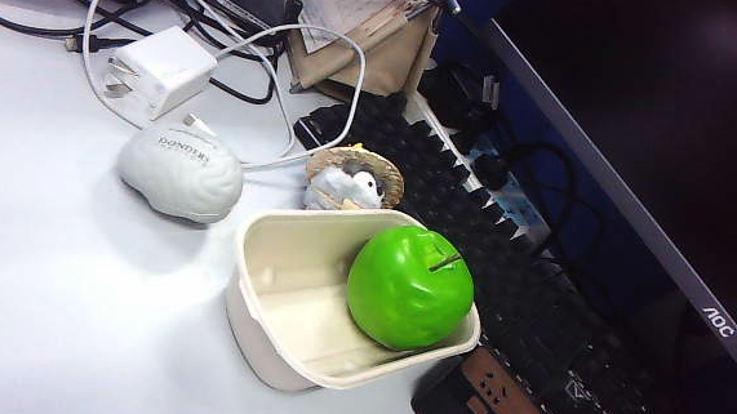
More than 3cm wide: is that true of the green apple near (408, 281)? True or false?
true
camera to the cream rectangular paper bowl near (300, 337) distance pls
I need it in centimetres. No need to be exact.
37cm
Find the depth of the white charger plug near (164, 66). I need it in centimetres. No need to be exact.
40cm
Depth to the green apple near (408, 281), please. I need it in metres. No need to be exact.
0.36m
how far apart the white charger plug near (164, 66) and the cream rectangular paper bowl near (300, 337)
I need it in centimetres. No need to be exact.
20cm
